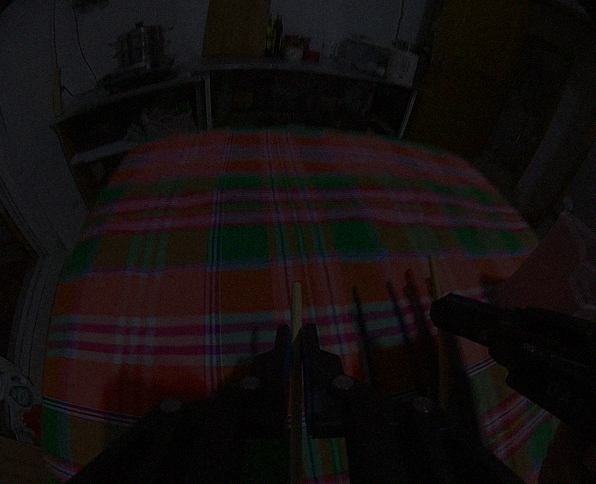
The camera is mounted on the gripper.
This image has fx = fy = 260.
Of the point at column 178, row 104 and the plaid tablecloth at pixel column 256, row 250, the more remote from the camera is the point at column 178, row 104.
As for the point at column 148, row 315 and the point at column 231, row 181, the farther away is the point at column 231, row 181.
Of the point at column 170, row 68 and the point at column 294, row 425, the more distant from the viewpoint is the point at column 170, row 68.
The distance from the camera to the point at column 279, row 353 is 9.4 centimetres.
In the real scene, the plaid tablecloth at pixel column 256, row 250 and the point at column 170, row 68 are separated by 119.6 centimetres, point to point.
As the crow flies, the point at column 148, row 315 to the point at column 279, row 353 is 14.8 centimetres.
